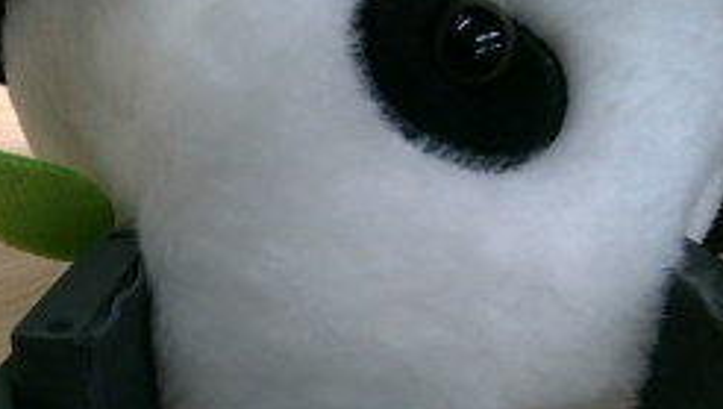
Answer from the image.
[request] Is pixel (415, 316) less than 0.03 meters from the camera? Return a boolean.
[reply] false
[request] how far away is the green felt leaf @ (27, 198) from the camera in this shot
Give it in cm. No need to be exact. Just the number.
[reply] 9
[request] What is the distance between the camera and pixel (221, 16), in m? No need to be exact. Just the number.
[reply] 0.08
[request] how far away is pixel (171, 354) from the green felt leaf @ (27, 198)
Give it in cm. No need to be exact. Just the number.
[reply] 3
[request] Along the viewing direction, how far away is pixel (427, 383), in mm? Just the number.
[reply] 82
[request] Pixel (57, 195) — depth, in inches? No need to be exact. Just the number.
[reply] 3
